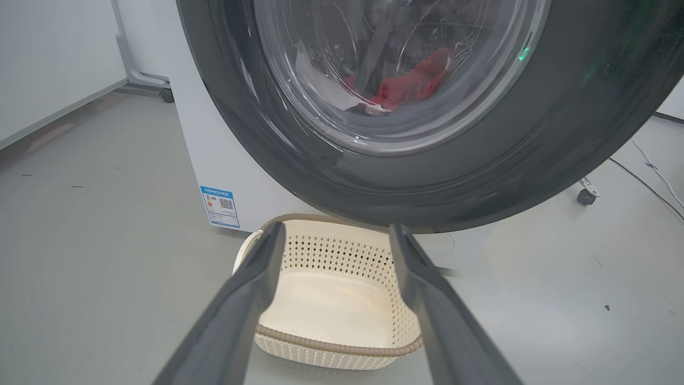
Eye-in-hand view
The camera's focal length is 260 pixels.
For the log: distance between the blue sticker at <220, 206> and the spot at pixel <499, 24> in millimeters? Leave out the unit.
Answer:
514
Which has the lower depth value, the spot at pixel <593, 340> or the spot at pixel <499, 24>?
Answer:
spot at pixel <499, 24>
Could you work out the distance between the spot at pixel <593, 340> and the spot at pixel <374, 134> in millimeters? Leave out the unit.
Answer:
613
